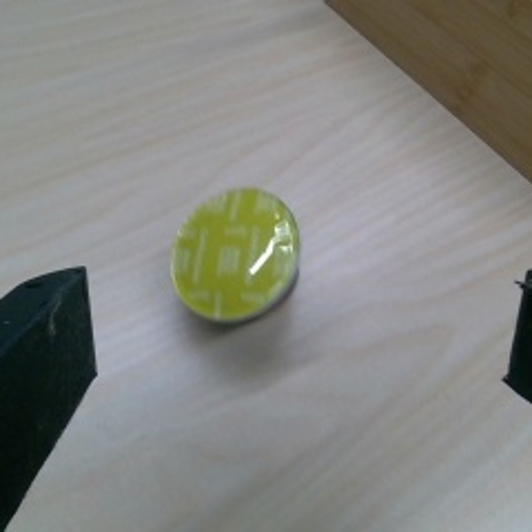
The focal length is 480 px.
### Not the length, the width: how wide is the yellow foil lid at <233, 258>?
4.9 centimetres

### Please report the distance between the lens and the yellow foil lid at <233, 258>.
17.7 centimetres

